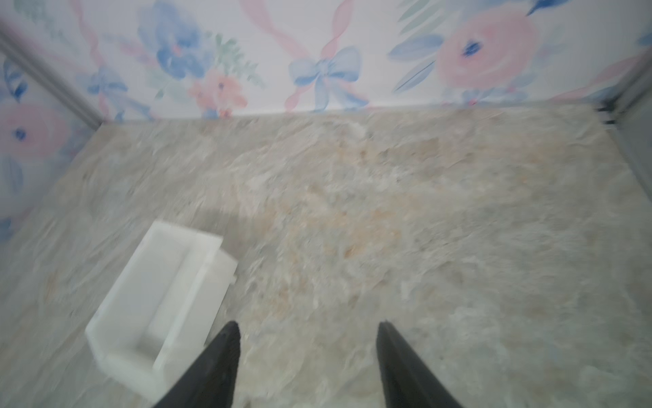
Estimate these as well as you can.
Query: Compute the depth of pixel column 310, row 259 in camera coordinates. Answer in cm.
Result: 33.6 centimetres
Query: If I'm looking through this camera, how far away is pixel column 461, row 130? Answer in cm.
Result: 40.2 centimetres
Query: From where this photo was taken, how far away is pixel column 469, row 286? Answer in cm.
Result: 28.3 centimetres
